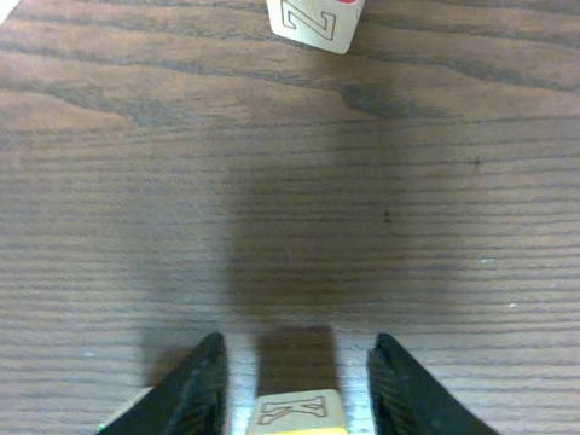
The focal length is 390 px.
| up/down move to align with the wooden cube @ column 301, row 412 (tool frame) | down 3 cm |
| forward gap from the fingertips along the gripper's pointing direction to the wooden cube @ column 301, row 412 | 1 cm |
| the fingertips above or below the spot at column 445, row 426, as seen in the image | above |
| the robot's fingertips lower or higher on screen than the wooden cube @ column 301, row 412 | higher |
